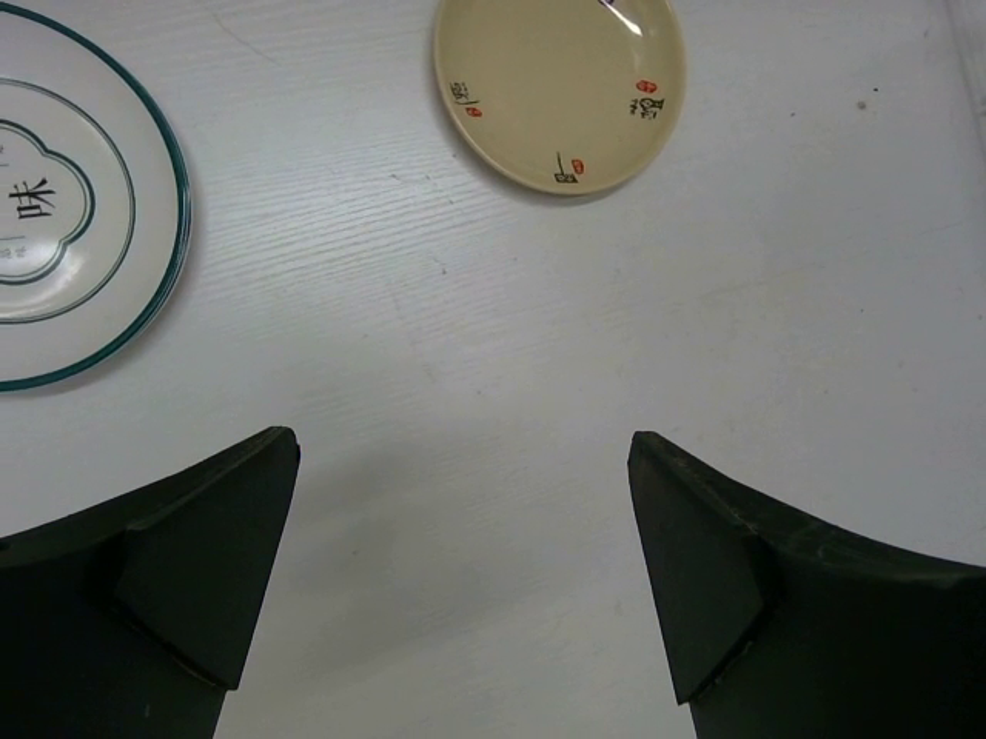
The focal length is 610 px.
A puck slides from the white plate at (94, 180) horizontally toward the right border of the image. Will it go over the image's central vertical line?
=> Yes.
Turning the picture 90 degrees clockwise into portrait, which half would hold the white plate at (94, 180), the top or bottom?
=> Top.
